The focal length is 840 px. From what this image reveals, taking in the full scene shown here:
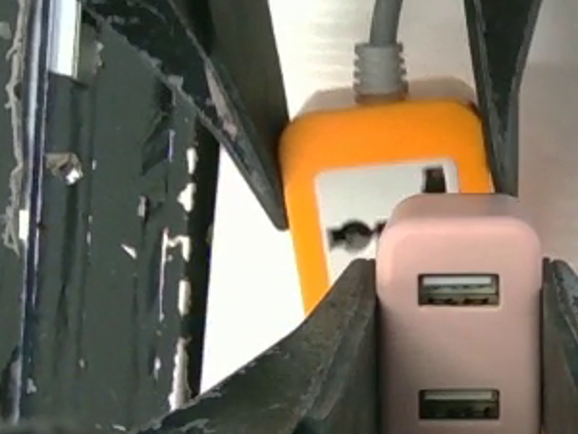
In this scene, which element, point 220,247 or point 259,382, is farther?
point 220,247

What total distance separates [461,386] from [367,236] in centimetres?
7.4

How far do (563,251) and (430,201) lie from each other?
122mm

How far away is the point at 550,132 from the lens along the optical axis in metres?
0.240

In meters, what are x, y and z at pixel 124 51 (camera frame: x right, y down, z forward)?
(-0.054, -0.056, 0.298)

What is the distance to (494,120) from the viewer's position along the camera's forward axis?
17.6cm

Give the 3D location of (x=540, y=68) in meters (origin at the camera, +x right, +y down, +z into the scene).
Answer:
(0.075, -0.045, 0.240)

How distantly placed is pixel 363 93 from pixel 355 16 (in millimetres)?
68

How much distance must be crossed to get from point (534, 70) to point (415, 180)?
0.075 metres

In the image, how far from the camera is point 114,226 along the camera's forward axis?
0.998ft

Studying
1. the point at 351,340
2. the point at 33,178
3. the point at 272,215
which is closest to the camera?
the point at 351,340

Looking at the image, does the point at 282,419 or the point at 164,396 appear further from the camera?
the point at 164,396

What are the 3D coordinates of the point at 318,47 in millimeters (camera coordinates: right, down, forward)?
(10, -54, 269)

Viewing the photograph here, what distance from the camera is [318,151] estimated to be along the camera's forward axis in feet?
0.638

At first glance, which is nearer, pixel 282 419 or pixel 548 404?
pixel 282 419

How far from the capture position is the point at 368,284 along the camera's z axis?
128 millimetres

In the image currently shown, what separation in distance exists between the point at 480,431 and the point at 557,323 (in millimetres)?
29

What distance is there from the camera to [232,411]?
0.278ft

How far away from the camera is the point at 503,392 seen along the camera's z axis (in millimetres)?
125

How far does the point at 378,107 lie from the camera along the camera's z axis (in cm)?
19.1

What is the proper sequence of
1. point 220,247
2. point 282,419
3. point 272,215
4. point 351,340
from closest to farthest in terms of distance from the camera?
point 282,419, point 351,340, point 272,215, point 220,247

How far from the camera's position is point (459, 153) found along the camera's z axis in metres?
0.188

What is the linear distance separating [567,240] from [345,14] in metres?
0.099
